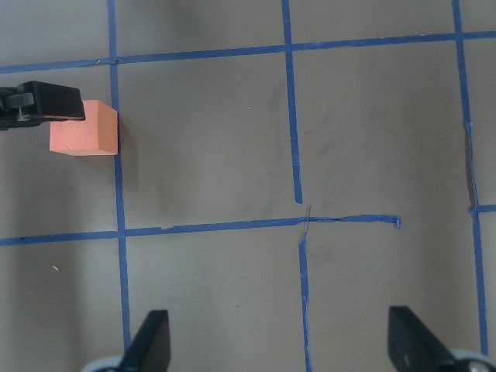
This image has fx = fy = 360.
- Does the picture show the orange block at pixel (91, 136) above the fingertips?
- Yes.
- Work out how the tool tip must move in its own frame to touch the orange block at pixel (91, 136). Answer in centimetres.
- You'd move 20.5 centimetres to the left, 9.1 centimetres up and 28.2 centimetres forward.
